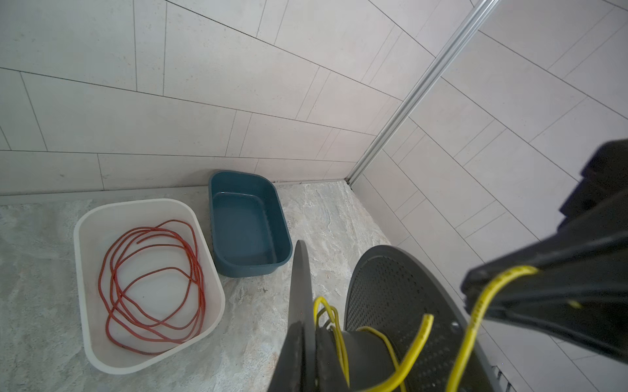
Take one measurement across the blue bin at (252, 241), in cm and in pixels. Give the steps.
Real size ≈ 16.6 cm
Edges: (211, 226), (284, 218)
Size in pixels = √((284 − 211)² + (226 − 218)²) = 73 px
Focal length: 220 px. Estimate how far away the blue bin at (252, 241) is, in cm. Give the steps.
Depth = focal length × real size / size in pixels = 220 × 16.6 / 73 = 50.0 cm
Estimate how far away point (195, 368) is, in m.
0.334
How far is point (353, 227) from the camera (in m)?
0.735
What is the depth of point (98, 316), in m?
0.308
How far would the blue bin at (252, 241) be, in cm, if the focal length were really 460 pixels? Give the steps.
Depth = focal length × real size / size in pixels = 460 × 16.6 / 73 = 104.6 cm
